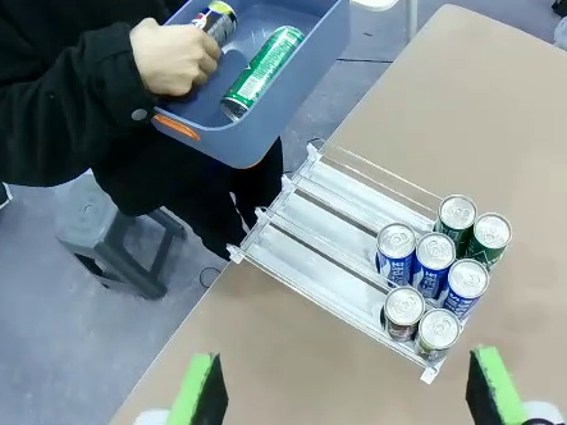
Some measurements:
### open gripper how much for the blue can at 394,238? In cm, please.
4.9 centimeters

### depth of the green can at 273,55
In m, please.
0.527 meters

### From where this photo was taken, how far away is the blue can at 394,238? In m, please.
0.594 meters

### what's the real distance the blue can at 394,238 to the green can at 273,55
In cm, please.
27.7 centimeters

